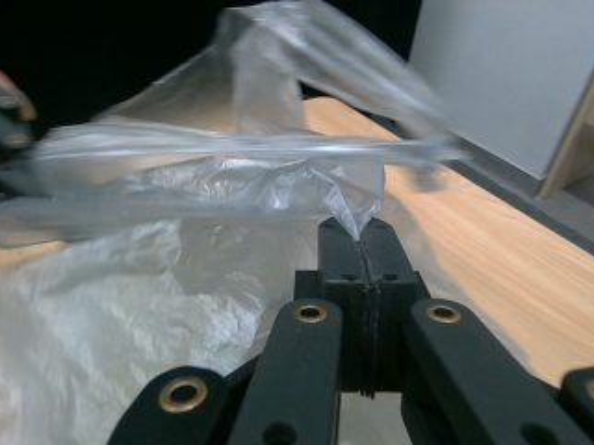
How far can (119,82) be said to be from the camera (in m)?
1.005

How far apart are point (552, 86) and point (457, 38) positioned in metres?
0.408

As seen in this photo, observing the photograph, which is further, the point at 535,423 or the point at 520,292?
the point at 520,292

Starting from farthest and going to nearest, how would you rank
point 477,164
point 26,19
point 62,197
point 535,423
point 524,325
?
1. point 477,164
2. point 26,19
3. point 524,325
4. point 62,197
5. point 535,423

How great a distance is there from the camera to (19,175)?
0.181 metres

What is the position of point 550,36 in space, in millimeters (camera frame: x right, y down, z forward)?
(812, -599, 1243)

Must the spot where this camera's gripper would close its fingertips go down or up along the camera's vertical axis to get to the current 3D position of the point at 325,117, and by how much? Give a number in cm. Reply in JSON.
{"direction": "up", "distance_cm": 16.9}

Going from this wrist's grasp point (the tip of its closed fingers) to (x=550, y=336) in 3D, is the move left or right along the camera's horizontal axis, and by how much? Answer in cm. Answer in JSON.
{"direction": "right", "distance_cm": 19.7}

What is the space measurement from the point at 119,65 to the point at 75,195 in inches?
36.90

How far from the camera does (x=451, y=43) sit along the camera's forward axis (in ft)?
5.050

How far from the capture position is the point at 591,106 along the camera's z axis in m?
1.239

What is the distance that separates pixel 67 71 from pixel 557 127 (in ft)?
4.804

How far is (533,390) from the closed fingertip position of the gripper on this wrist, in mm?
65

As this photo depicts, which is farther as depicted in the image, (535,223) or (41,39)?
(41,39)

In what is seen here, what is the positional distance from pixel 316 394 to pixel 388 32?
1.623m

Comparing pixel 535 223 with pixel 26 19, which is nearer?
pixel 535 223

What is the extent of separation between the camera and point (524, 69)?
1349 millimetres

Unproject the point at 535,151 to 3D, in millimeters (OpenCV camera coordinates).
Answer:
(871, -261, 1423)

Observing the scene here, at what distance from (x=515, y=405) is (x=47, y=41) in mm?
1080

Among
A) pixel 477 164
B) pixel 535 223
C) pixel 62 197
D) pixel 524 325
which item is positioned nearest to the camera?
pixel 62 197

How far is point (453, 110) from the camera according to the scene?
1.659 meters

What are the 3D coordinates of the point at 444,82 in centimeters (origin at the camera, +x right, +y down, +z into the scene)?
(61.3, -58.2, 163.8)

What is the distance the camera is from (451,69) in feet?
5.204

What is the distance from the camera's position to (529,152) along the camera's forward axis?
1443 mm

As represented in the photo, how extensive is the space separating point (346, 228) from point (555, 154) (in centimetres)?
157.1

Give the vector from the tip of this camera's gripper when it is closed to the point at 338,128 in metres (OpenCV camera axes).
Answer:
(0.048, -0.146, 0.485)

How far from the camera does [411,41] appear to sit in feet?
5.056
